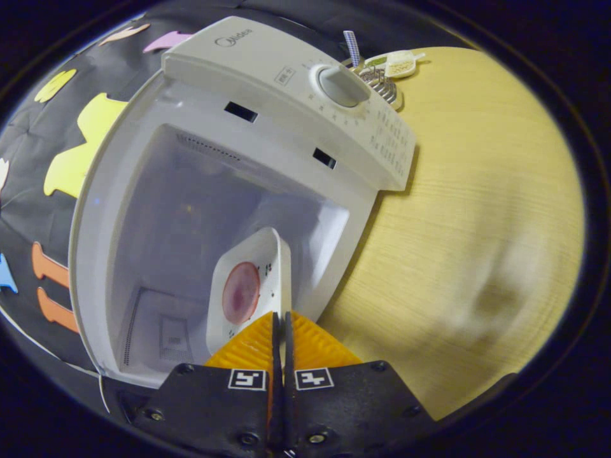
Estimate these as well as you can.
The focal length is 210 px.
Can you estimate how far the surface at column 331, row 180 is from the round grey dial @ column 339, row 86 in cm? Answer in JSON.
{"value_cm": 9.2}
Depth to the round grey dial @ column 339, row 86, please. (Unit: cm) Answer in JSON.
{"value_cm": 10.9}
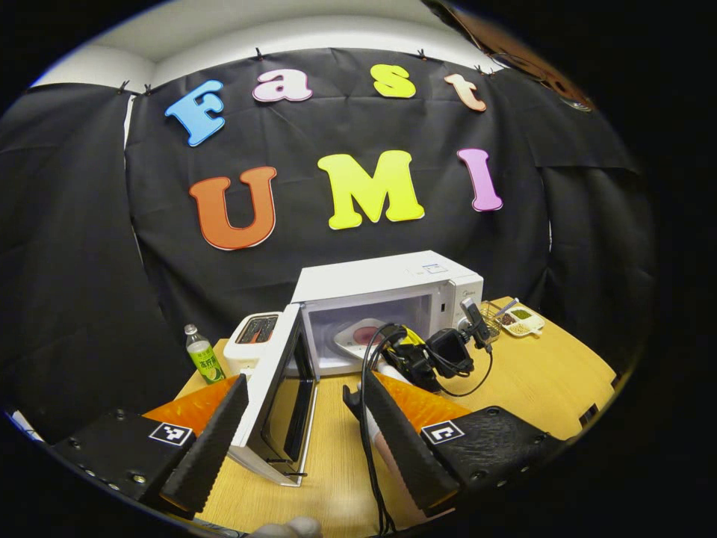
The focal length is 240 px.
Can you estimate how far the surface at column 500, row 243 is from the surface at column 276, row 246 in cm? Answer in JSON.
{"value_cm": 85.6}
Depth to the surface at column 276, row 246, please. (Unit: cm) Answer in JSON.
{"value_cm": 71.7}
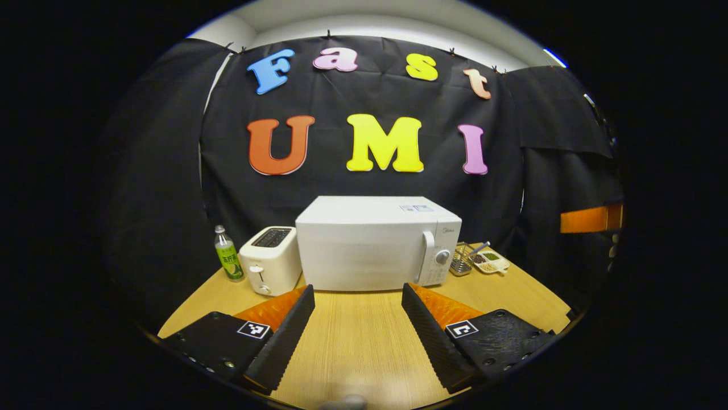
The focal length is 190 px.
Can you estimate how far the toaster @ column 271, row 259 is from the dial @ column 442, row 257 in cm? Answer in JSON.
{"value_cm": 40.7}
Depth to the small bottle @ column 228, row 261, please. (Unit: cm) Answer in JSON.
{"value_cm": 39.1}
